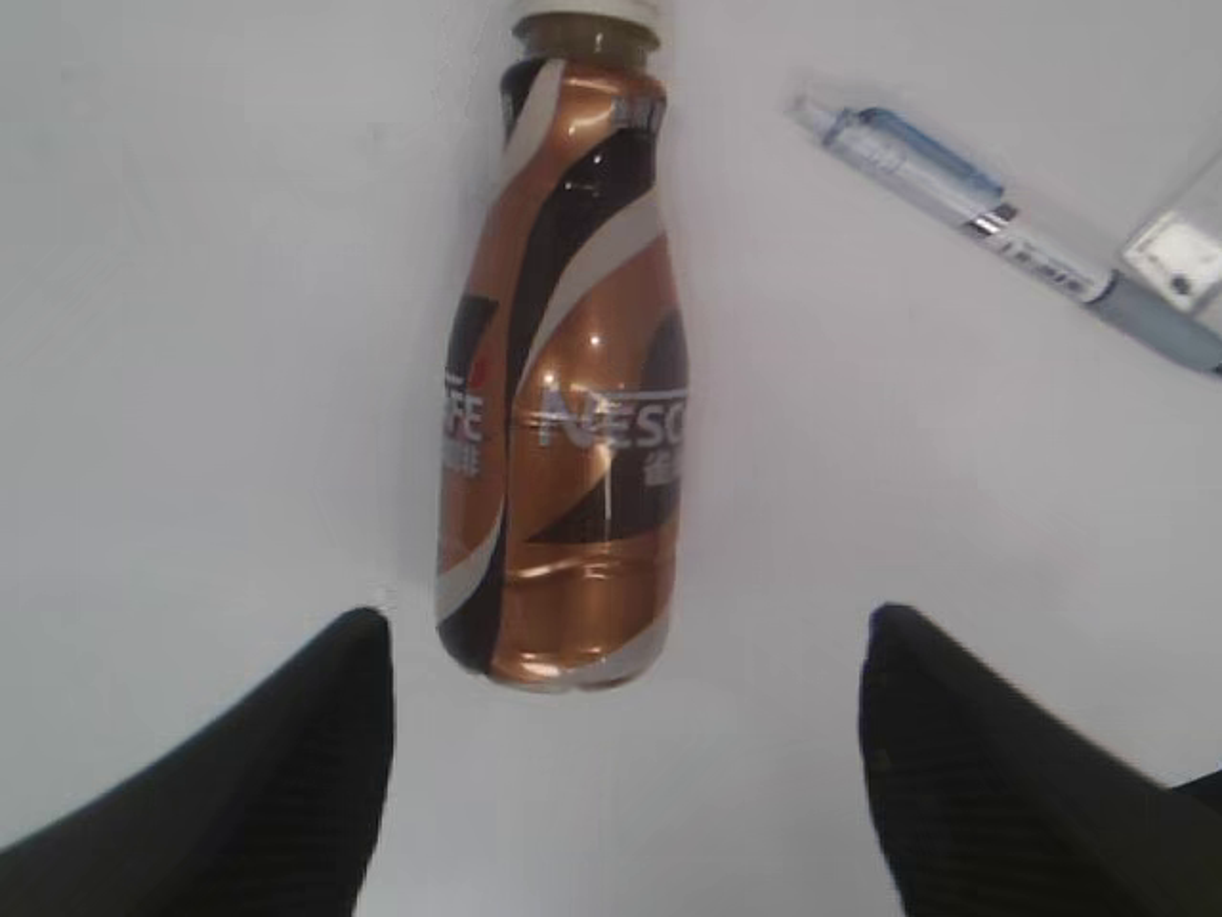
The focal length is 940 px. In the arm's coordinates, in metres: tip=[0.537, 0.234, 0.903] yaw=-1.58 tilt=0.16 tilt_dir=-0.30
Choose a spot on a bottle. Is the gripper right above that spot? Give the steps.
Bottle: pixel (566, 362)
Where the gripper would land: (606, 492)
Offset right in the image ≈ -0.009 m
Offset up in the image ≈ 0.028 m
Image right, in the arm's axes = (cos(yaw), sin(yaw)) = (cos(-1.58), sin(-1.58)) = (-0.009, -1.000)
Image up, in the arm's axes = (-sin(yaw), cos(yaw)) = (1.000, -0.009)
Move = offset right × image right + offset up × image up = -0.009 × (-0.009, -1.000) + 0.028 × (1.000, -0.009) = (0.028, 0.009) m
Goal = tip + move = (0.537, 0.234) + (0.028, 0.009) = (0.565, 0.243) m
Length of the move = √(0.028² + 0.009²) = 0.029 m
Lined up (within 0.02 m)? 0.029 ≥ 0.02, so no
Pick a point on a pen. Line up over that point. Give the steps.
Pen: pixel (871, 142)
Where the gripper would land: (606, 492)
Offset right in the image ≈ 0.067 m
Offset up in the image ≈ 0.077 m
Image right, in the arm's axes = (cos(yaw), sin(yaw)) = (cos(-1.58), sin(-1.58)) = (-0.009, -1.000)
Image up, in the arm's axes = (-sin(yaw), cos(yaw)) = (1.000, -0.009)
Move = offset right × image right + offset up × image up = 0.067 × (-0.009, -1.000) + 0.077 × (1.000, -0.009) = (0.076, -0.068) m
Goal = tip + move = (0.537, 0.234) + (0.076, -0.068) = (0.613, 0.166) m
Length of the move = √(0.076² + (-0.068)²) = 0.102 m
Lined up already (within 0.02 m)? 0.102 ≥ 0.02, so no
